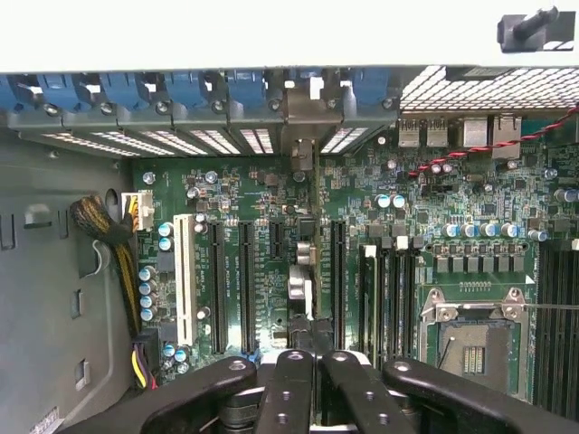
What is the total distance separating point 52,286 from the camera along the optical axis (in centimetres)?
16.5

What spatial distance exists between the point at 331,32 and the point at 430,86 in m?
0.09

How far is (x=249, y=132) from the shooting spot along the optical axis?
0.15m

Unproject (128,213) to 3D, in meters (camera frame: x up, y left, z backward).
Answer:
(0.004, 0.091, -0.202)

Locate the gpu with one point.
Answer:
[300, 272]

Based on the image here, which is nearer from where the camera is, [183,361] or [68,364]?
[68,364]

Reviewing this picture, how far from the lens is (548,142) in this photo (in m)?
0.24

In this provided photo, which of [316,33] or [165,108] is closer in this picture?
[316,33]

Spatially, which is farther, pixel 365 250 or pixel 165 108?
pixel 365 250

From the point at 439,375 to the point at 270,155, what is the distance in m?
0.17

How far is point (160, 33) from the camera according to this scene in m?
0.09

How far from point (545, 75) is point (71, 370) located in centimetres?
25.5

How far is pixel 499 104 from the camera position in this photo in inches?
7.52

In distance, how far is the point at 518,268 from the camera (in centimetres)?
23.8

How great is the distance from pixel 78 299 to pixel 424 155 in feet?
0.74

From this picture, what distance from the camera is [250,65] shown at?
0.09 meters

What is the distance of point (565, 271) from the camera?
0.24 m

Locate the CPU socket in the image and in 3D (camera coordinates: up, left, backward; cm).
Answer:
[475, 339], at (-8.2, -13.0, -24.6)

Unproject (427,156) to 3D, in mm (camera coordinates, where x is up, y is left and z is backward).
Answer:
(43, -93, -239)
